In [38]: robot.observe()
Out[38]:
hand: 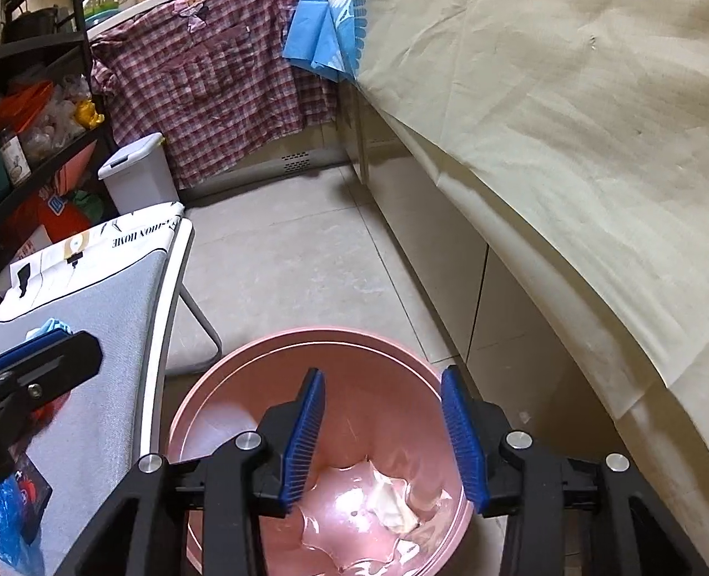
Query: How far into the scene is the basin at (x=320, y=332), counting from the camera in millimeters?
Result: 312
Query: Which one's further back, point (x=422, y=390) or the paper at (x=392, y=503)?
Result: paper at (x=392, y=503)
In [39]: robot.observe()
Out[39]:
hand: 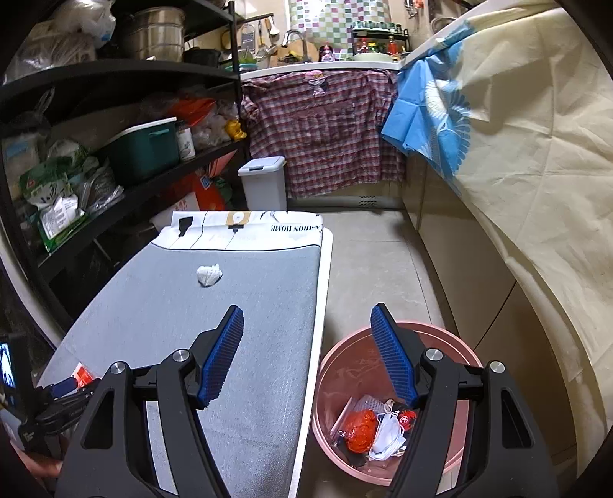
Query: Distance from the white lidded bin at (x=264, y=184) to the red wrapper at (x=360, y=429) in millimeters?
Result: 993
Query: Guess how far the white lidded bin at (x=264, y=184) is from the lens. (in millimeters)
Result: 1039
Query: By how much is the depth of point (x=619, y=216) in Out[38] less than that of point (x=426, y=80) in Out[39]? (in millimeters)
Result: 411
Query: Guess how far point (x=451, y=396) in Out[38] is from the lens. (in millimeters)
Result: 100
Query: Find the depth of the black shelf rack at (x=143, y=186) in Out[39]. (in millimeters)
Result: 500
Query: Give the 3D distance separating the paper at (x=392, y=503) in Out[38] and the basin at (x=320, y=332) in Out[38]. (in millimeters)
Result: 279
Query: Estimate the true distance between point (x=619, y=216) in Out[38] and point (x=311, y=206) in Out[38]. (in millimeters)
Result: 1019
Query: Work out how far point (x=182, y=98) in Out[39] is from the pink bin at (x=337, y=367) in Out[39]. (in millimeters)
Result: 1014
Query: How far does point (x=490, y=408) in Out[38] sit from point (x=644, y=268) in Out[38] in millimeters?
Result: 65
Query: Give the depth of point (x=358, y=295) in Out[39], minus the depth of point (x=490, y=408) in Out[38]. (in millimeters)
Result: 689
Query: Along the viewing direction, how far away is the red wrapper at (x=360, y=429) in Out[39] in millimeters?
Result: 323
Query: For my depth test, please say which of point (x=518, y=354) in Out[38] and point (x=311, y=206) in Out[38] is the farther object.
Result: point (x=311, y=206) in Out[38]
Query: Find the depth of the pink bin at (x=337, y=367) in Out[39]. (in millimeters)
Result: 317
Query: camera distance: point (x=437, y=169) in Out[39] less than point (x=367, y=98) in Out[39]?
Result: Yes
